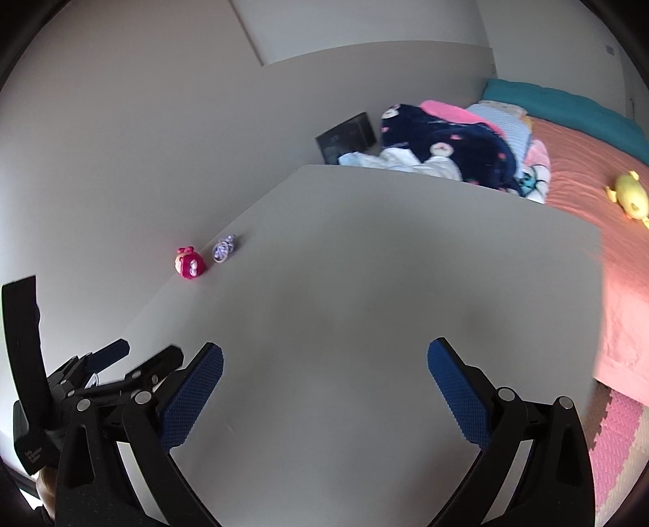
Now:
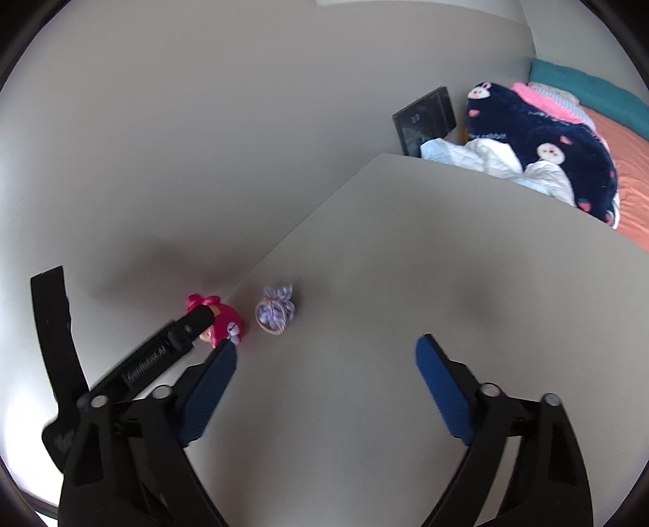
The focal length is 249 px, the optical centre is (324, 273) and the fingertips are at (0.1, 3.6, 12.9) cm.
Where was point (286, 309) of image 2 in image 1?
[228, 245]
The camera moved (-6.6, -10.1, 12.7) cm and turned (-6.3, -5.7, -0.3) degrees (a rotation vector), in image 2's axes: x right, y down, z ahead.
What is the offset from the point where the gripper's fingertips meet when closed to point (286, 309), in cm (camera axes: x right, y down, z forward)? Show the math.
Same point in image 1: (228, 245)
Lens distortion: small
With the camera's turn undone = (228, 245) rotated by (6.3, 5.7, 0.3) degrees = (254, 218)
Parallax in y = 218 - 309 = -91 px
Pixels from centre = 218 - 273 = -55 px
Depth = (focal length * move down - pixels from centre * move ahead) / parallax = (249 * (-10.1) - (-55) * 12.7) / (-91) = (-2514.9 - (-698.5)) / (-91) = -1816.4 / (-91) = 20.0 cm
Right of the camera = (x - centre x) * depth / focal length = (286 - 324) * 20.0 / 249 = -3.1 cm
Down from the camera = (y - centre y) * depth / focal length = (309 - 273) * 20.0 / 249 = 2.9 cm
Offset = (right, down, depth) - fingertips = (-3.1, 2.9, 20.0) - (0.1, 3.6, 12.9) = (-3.2, -0.7, 7.1) cm
Between the fingers? no
